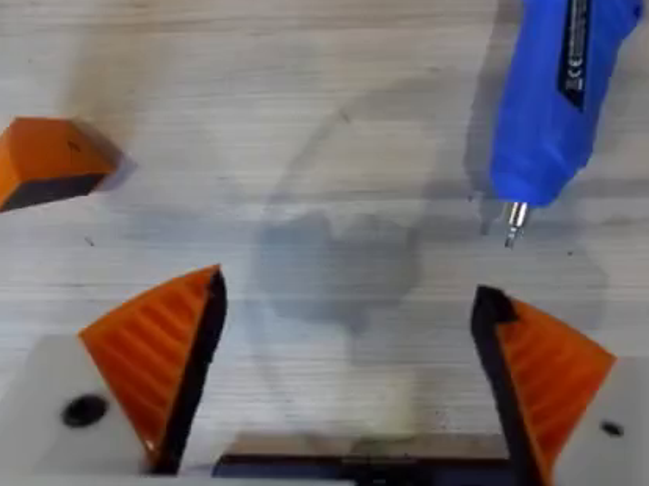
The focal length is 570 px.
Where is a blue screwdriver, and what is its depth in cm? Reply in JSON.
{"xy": [577, 25], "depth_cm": 25.0}
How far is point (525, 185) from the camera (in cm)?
27.1
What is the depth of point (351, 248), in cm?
32.0
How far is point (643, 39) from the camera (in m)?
0.289
